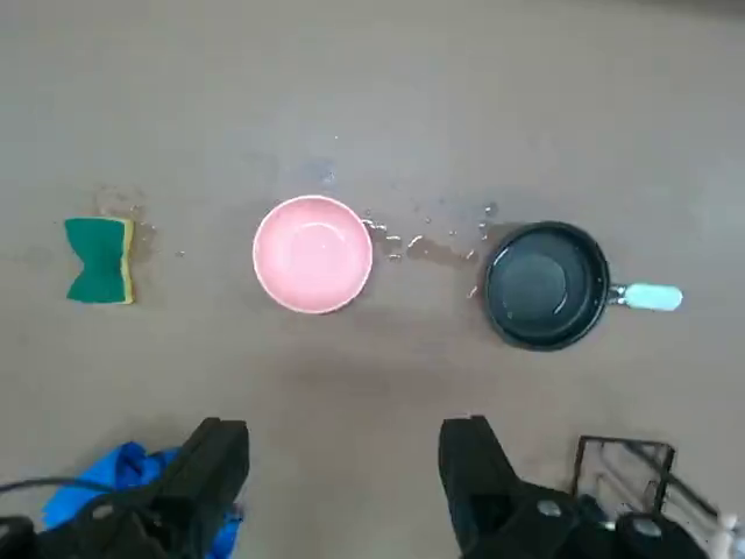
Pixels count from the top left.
Side to side, the width of the bowl is about 14 cm.
The bowl is at a depth of 56 cm.
The pan sits 58 cm from the camera.
In this image, the depth of the sponge is roughly 53 cm.
